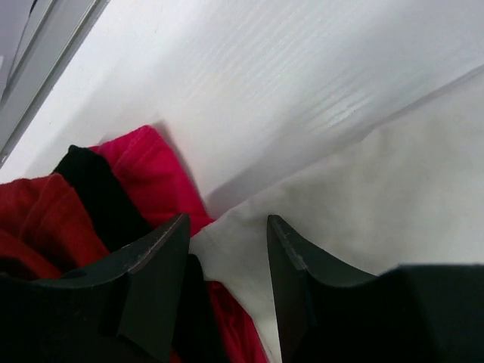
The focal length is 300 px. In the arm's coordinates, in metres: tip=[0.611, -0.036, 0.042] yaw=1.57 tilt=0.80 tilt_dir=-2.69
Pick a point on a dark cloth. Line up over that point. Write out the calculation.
Dark cloth: pixel (118, 223)
Going straight down, the gripper lands at: (232, 217)
Gap right in the image ≈ -0.054 m
Gap up in the image ≈ -0.003 m
Image right, in the arm's axes = (cos(yaw), sin(yaw)) = (cos(1.57), sin(1.57)) = (0.001, 1.000)
Image up, in the arm's axes = (-sin(yaw), cos(yaw)) = (-1.000, 0.001)
Move = gap right × image right + gap up × image up = -0.054 × (0.001, 1.000) + (-0.003) × (-1.000, 0.001) = (0.003, -0.054) m
Target = tip + move = (0.611, -0.036) + (0.003, -0.054) = (0.614, -0.090) m
Length of the move = √(0.003² + (-0.054)²) = 0.054 m
Lined up already (within 0.02 m)? 0.054 ≥ 0.02, so no
